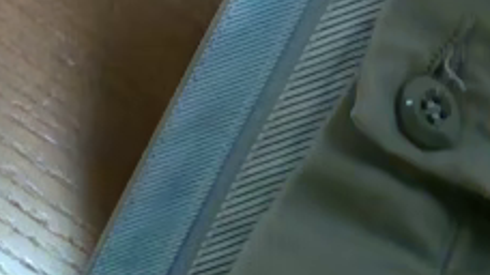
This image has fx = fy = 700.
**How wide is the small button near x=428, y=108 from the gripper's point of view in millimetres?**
approx. 13 millimeters

